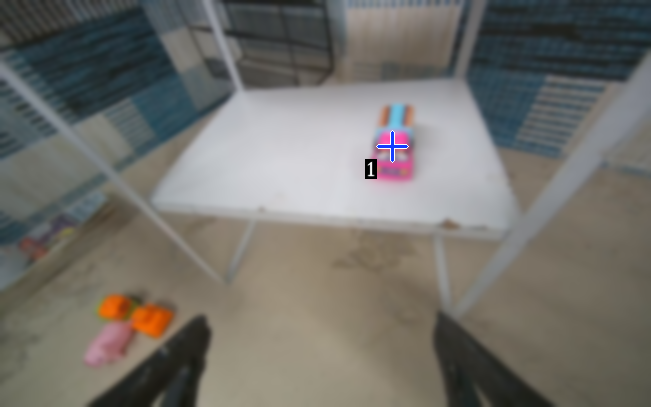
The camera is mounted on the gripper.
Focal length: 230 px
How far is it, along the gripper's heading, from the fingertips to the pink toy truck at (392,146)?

around 9.6 cm

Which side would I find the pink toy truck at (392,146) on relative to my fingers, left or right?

right

